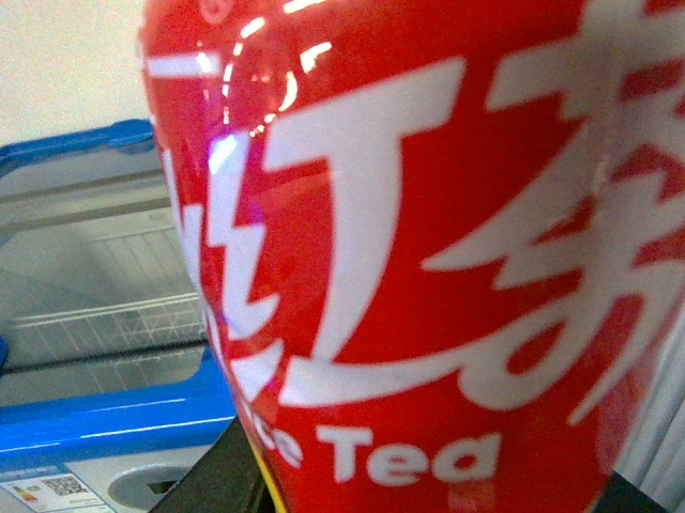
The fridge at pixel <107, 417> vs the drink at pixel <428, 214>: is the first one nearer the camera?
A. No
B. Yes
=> A. No
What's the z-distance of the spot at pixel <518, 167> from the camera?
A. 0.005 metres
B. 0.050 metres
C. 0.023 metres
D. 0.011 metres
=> B. 0.050 metres
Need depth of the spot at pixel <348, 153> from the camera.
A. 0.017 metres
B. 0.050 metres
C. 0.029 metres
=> B. 0.050 metres
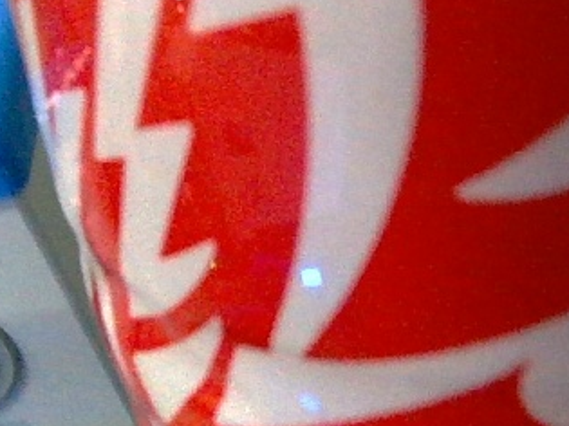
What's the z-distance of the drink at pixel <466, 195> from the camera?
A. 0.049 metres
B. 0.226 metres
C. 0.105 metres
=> A. 0.049 metres
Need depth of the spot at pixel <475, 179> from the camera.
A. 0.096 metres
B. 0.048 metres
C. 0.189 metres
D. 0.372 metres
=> B. 0.048 metres
